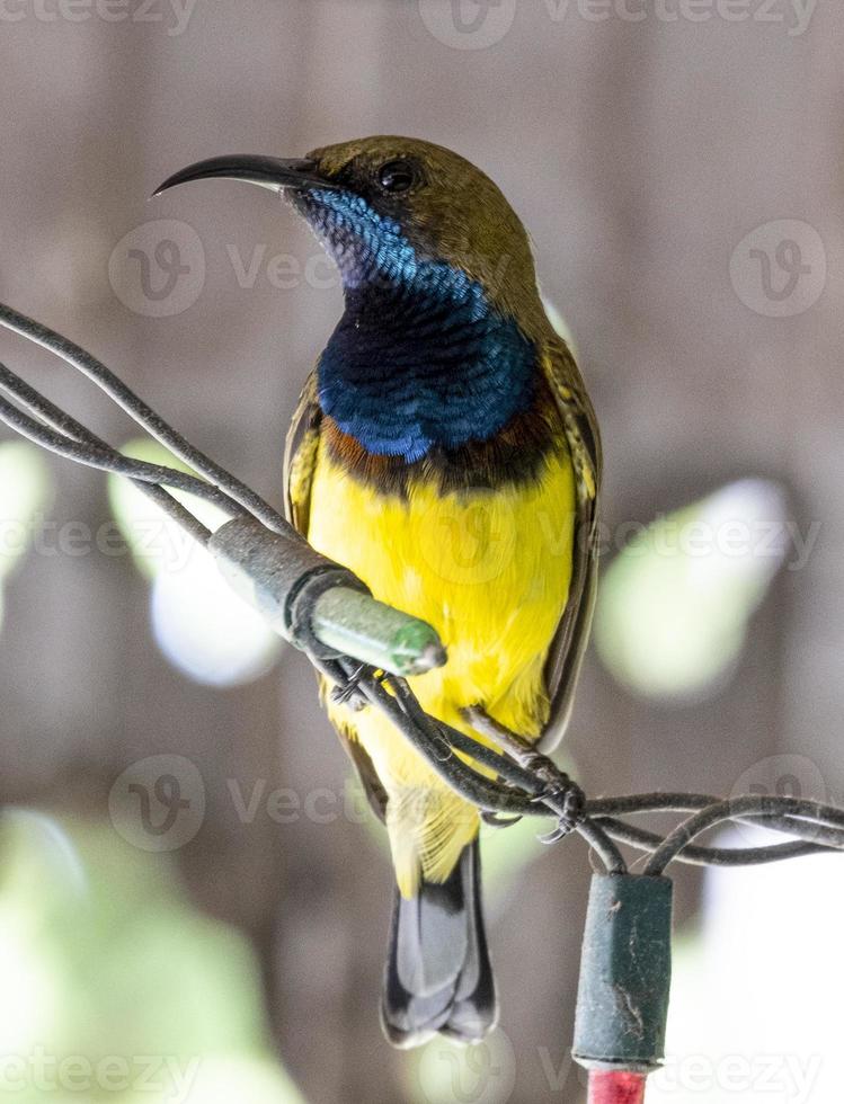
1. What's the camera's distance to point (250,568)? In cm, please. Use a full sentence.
The estimated depth of point (250,568) from the camera is 13.8 centimeters.
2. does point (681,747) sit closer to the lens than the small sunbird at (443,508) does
No
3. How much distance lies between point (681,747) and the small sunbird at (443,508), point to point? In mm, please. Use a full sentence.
The distance of point (681,747) from the small sunbird at (443,508) is about 112 millimeters.
